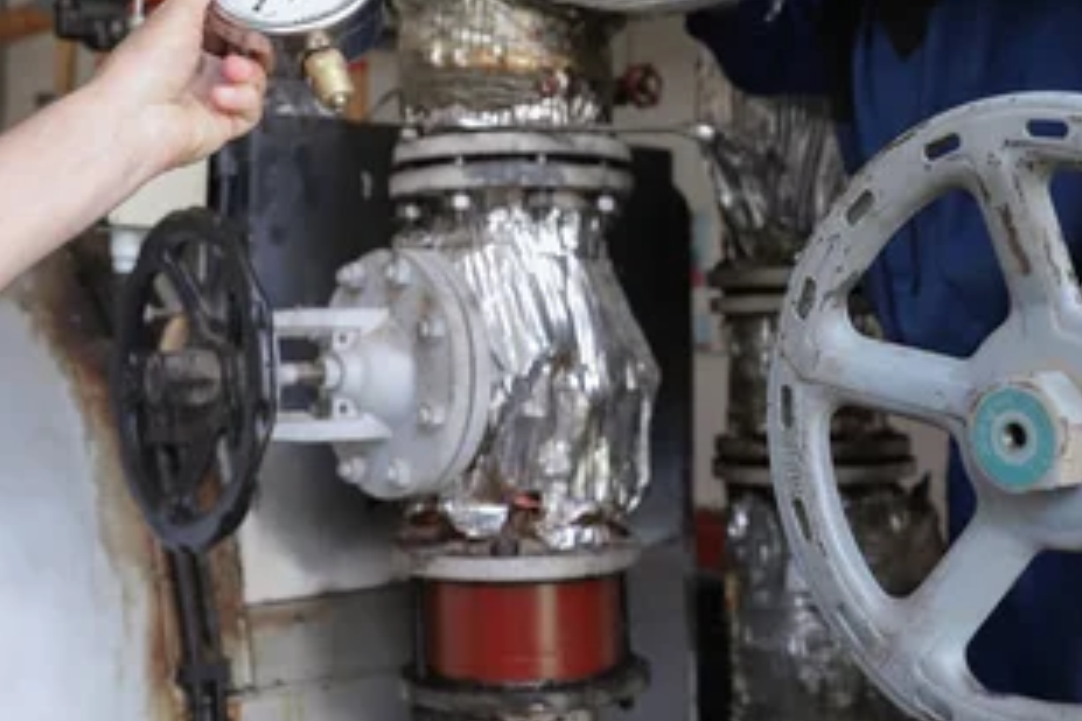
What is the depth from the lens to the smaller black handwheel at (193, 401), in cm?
96.0
